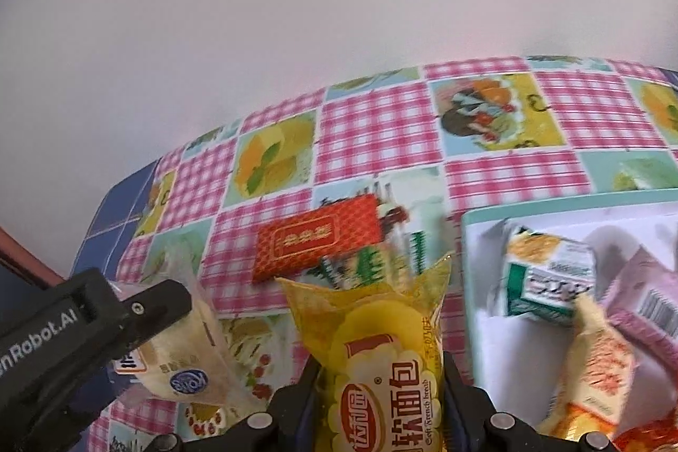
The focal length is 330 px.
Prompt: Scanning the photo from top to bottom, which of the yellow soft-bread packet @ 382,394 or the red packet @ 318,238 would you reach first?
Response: the red packet

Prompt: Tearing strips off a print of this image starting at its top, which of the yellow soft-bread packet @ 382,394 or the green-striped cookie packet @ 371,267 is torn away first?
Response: the green-striped cookie packet

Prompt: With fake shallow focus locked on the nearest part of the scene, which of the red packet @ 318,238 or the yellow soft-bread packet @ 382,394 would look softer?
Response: the red packet

